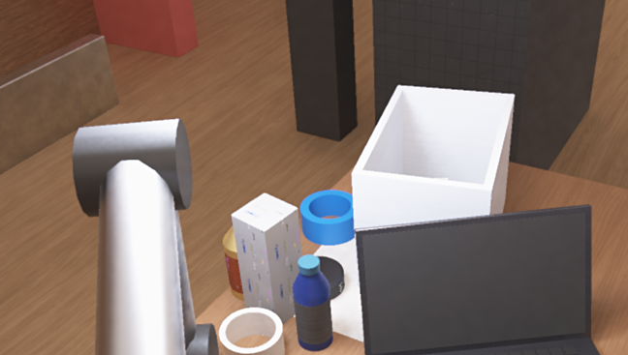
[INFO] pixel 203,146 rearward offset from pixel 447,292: 1.890 meters.
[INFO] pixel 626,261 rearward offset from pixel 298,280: 0.181 meters.
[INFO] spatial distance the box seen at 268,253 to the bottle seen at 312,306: 0.097 meters.
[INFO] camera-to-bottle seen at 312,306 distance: 1.055 meters.
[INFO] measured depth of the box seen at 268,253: 1.068 meters.
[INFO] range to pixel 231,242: 1.159 meters.
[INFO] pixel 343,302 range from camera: 1.190 meters.
